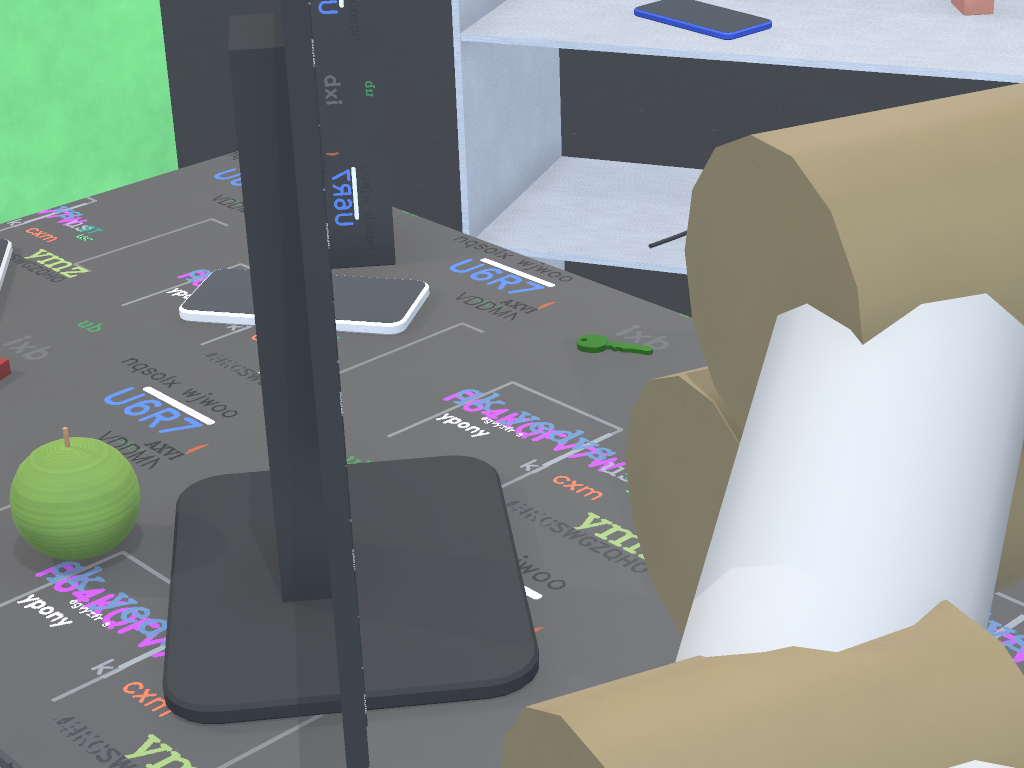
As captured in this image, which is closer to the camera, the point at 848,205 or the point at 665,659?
the point at 848,205

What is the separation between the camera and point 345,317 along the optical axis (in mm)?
1262

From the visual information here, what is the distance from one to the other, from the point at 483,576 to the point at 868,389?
0.413 m

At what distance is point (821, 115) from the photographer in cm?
355.1

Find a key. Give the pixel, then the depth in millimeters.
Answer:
(604, 344), 1223 millimeters

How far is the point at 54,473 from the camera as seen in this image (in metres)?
0.988

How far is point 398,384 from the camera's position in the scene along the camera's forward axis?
119.1 centimetres

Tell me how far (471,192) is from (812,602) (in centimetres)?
182.6

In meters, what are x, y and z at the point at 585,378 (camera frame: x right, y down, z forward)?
(0.043, -0.003, 1.190)

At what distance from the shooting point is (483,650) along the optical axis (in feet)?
2.999

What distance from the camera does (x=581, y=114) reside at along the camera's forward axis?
360.2 cm

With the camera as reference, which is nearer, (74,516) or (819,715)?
(819,715)

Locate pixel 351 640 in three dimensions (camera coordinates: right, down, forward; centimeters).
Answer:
(-5.4, 8.7, 68.0)

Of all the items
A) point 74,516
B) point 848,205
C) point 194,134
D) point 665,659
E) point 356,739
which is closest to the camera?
point 848,205

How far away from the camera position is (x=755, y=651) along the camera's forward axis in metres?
0.539

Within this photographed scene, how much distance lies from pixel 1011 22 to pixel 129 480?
1485 millimetres

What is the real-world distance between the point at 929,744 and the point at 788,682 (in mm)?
39

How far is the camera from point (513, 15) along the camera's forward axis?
231.0 cm
